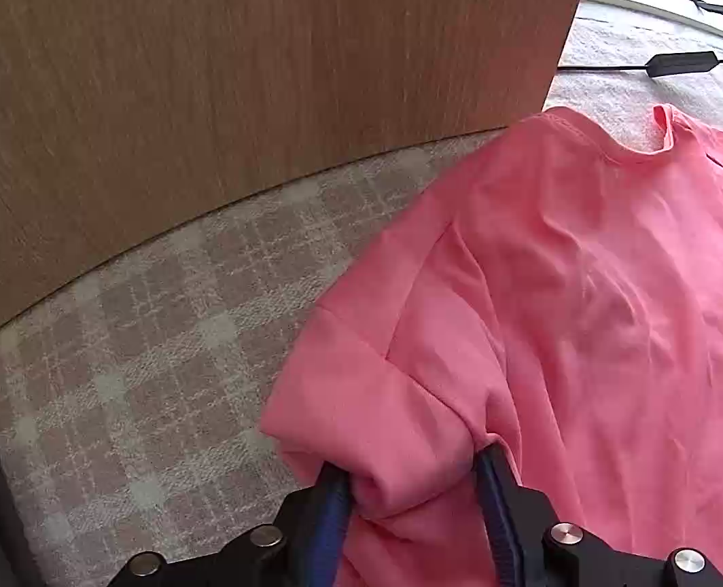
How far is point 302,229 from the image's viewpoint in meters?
0.157

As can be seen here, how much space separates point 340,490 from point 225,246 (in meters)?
0.101

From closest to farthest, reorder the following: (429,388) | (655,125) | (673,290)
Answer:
(429,388) < (673,290) < (655,125)

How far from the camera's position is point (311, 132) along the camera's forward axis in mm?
165

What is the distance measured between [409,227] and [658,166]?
141mm

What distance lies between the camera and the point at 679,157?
0.570 ft

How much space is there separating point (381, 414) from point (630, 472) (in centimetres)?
9.4

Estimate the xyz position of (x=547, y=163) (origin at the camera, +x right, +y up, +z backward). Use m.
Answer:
(0.074, 0.056, -0.155)

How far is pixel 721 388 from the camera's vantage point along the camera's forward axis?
128 millimetres

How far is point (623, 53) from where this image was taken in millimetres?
229

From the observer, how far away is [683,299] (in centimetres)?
13.7

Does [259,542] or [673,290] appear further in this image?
[673,290]

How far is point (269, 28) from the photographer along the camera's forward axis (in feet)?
0.396

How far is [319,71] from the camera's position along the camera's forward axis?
0.145m

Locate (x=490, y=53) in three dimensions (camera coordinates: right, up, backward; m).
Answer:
(0.054, 0.112, -0.163)

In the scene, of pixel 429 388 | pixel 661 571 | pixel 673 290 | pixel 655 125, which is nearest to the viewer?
pixel 661 571

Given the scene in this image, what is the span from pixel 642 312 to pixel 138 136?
0.198 meters

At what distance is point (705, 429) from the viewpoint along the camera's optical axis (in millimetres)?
121

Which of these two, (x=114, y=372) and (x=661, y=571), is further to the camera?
(x=114, y=372)

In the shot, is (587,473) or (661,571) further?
(587,473)

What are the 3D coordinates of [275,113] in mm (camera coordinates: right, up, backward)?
(-35, 70, -151)

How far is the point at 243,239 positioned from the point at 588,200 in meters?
0.138

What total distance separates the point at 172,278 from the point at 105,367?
42mm
